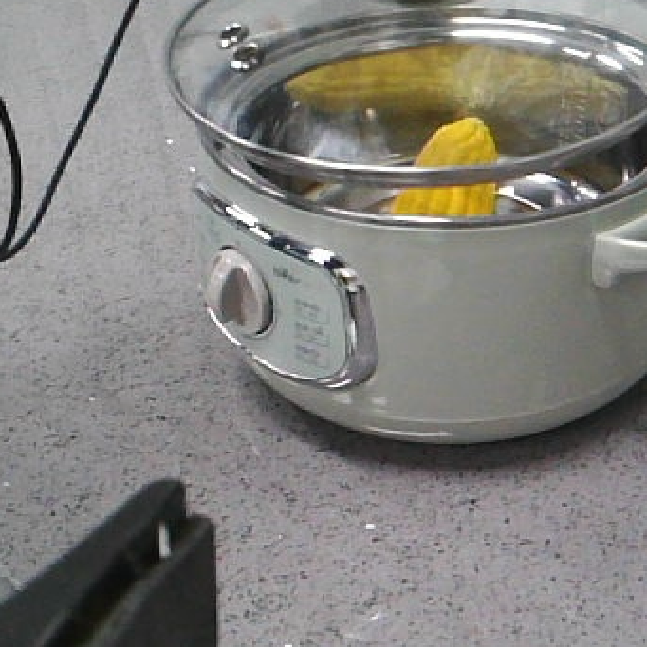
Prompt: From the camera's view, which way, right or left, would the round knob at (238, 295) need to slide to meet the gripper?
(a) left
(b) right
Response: (b) right

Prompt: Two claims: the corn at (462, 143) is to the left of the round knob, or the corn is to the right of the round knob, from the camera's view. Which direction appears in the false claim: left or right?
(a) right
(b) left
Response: (b) left

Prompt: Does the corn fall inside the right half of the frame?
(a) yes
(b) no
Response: (a) yes

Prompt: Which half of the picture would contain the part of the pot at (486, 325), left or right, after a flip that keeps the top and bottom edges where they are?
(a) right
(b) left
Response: (b) left

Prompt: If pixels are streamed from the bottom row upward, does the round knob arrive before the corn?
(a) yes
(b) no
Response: (a) yes

